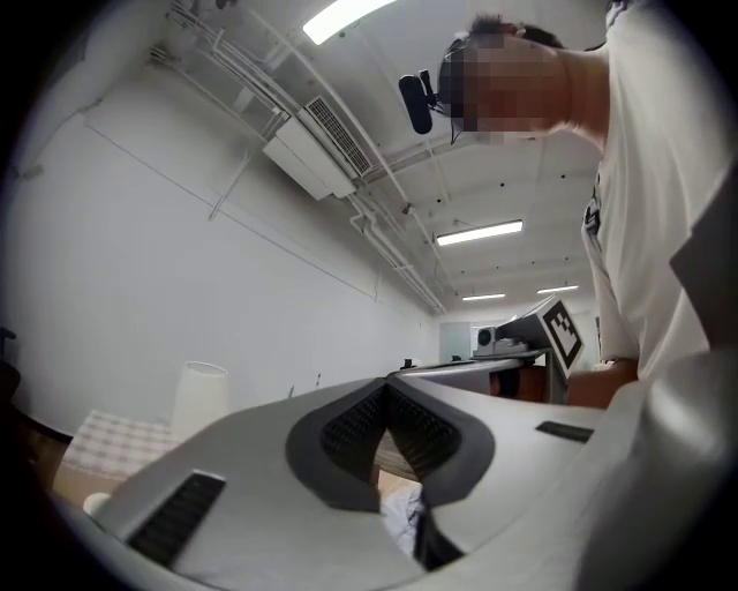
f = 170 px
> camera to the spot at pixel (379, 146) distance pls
roughly 1.70 m
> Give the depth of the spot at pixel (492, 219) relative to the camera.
roughly 2.63 m
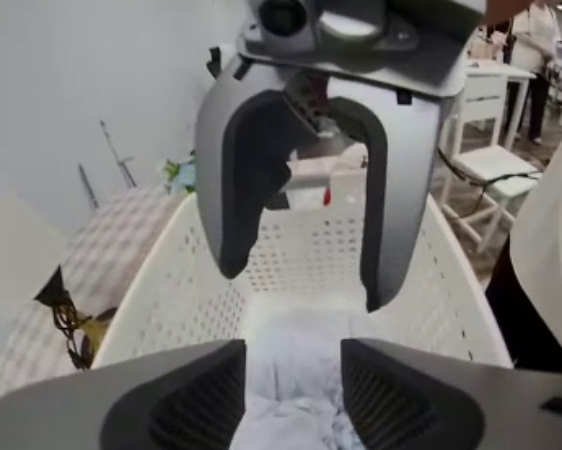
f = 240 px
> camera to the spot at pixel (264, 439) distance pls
roughly 0.21 m
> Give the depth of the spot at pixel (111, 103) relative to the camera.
roughly 1.61 m
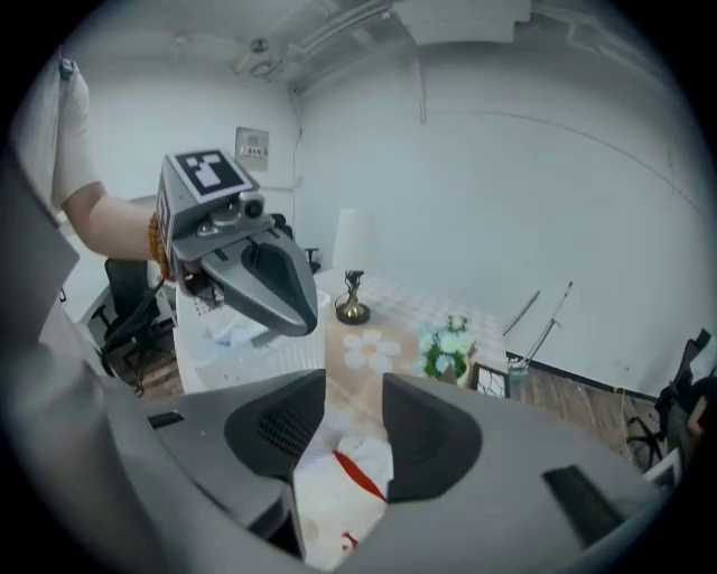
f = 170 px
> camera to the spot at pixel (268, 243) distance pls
roughly 0.15 m
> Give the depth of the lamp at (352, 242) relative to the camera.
roughly 0.49 m
